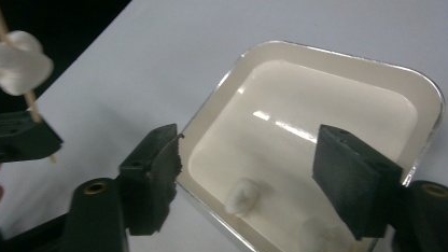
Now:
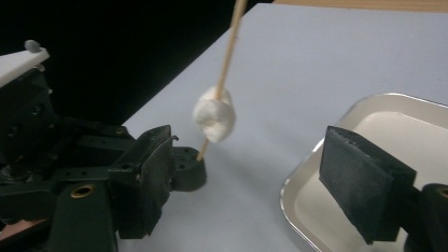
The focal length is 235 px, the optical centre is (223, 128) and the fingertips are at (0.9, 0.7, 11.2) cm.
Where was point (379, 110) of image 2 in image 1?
[264, 60]
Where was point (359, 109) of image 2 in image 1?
[246, 61]
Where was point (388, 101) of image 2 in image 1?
[270, 50]
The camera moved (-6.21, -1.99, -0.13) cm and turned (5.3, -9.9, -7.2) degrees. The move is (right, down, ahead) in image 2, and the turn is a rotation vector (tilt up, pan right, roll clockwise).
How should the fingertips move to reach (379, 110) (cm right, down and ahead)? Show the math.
Match in image 1: (264, 60)
Lens distortion: small
With the camera's turn undone = (264, 60) rotated by (-5.3, 9.9, 7.2) degrees = (313, 89)
Shift in x = 313 - 379 = -66 px
Pixels from centre = 313 - 223 = 90 px
Depth = (focal length * move right - pixels from centre * move ahead) / shift = (235 * (-6.21) - 90 * (-0.13)) / (-66) = (-1459.35 - (-11.7)) / (-66) = -1447.65 / (-66) = 21.9 cm
Right of the camera: about 14.7 cm
Down from the camera: about -1.8 cm
Offset = (right, down, depth) - fingertips = (14.7, -1.8, 21.9) - (0.9, 0.7, 11.2) = (13.8, -2.5, 10.7) cm
Between the fingers? no
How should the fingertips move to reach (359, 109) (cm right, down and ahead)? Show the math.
Match in image 1: (246, 61)
Lens distortion: small
With the camera's turn undone = (246, 61) rotated by (-5.3, 9.9, 7.2) degrees = (294, 88)
Shift in x = 294 - 359 = -65 px
Pixels from centre = 294 - 223 = 71 px
Depth = (focal length * move right - pixels from centre * move ahead) / shift = (235 * (-6.21) - 71 * (-0.13)) / (-65) = (-1459.35 - (-9.23)) / (-65) = -1450.12 / (-65) = 22.3 cm
Right of the camera = (x - centre x) * depth / focal length = (359 - 223) * 22.3 / 235 = 12.9 cm
Down from the camera = (y - centre y) * depth / focal length = (109 - 128) * 22.3 / 235 = -1.8 cm
Offset = (right, down, depth) - fingertips = (12.9, -1.8, 22.3) - (0.9, 0.7, 11.2) = (12.0, -2.5, 11.1) cm
Between the fingers? no
